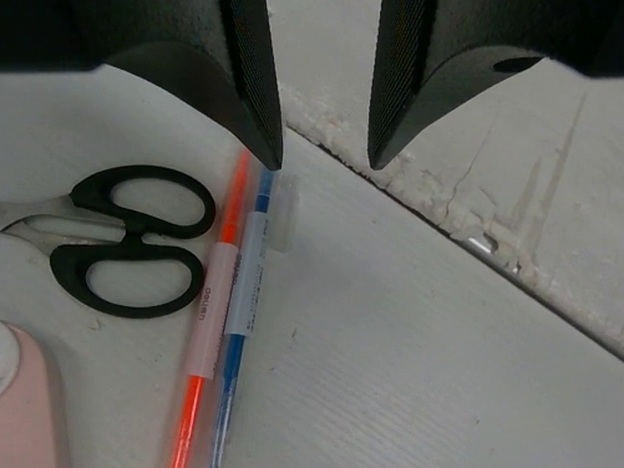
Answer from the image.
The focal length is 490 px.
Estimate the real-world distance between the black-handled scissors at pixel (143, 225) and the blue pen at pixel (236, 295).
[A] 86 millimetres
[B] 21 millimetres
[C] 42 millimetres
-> C
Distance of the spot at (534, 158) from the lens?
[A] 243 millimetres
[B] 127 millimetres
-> A
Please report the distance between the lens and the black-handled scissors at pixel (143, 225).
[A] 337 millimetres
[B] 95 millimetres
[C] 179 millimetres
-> C
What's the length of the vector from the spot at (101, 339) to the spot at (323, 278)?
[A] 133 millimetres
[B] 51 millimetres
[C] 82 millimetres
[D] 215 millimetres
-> C
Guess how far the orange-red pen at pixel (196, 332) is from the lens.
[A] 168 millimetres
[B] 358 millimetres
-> A
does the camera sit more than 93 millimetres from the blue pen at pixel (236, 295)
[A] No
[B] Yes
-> B
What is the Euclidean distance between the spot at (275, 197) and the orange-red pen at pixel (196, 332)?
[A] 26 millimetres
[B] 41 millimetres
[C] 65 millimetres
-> C
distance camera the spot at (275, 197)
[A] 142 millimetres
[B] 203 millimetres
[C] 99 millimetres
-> B
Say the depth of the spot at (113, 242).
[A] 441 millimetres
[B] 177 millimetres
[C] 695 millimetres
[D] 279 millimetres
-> B
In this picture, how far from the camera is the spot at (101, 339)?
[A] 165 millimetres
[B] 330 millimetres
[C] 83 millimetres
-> A
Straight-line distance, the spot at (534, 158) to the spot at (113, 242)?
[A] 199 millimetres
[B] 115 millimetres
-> A
